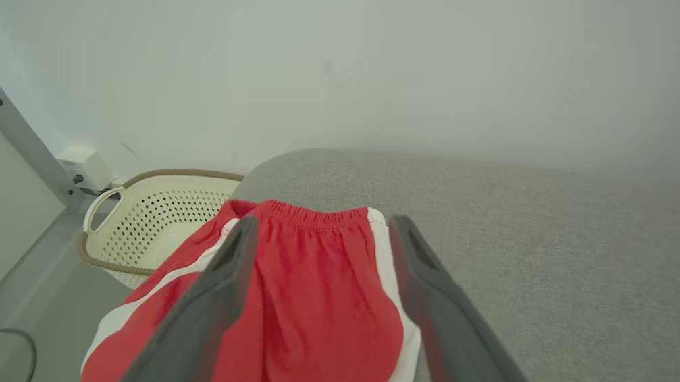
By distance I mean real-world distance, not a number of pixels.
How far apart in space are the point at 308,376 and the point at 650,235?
0.25 meters

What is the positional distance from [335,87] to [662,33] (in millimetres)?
334

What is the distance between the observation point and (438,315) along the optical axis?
2.77 inches

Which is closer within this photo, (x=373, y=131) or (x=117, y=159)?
(x=373, y=131)

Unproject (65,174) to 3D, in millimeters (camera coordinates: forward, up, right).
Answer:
(627, 34, -563)

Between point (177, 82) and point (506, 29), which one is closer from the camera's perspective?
point (506, 29)

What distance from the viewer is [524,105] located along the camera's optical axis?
0.39m

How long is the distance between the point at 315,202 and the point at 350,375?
139 millimetres

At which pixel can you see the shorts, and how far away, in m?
(306, 324), 0.167 m

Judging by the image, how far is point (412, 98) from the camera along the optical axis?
0.41 meters

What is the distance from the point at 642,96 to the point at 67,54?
0.76m

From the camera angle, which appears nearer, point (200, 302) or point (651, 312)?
point (200, 302)

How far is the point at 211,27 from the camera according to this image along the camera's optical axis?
40.4 cm

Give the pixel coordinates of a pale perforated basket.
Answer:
(157, 222)

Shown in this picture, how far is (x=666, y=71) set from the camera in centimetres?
33.8

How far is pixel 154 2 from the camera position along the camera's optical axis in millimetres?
396

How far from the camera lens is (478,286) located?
0.660ft

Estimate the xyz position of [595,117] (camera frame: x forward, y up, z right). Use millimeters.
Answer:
(383, 83, 288)

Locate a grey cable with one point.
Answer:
(34,358)

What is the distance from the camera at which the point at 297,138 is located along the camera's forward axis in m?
0.48
